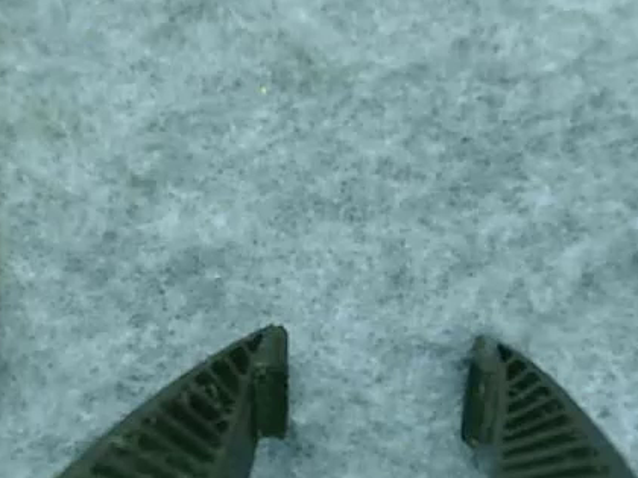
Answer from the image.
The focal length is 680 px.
(1) How far from the camera would you say the spot at (319, 12) is?
Solution: About 12.5 centimetres from the camera.
(2) Depth estimate for the spot at (341, 108), please.
Solution: It's roughly 12.4 centimetres from the lens.
(3) From the spot at (571, 219), how far is the spot at (319, 12)?
Solution: Close to 5.9 centimetres.
(4) Find the distance between the spot at (606, 220) and the camera.
Solution: Close to 12.1 centimetres.
(5) For this image, determine the depth of the spot at (571, 219).
Solution: It's 12.1 centimetres away.
(6) Depth to the spot at (180, 38), please.
Solution: Its depth is about 12.7 centimetres.
(7) The spot at (351, 308) is how far from the camera?
Solution: 12.3 centimetres, roughly.
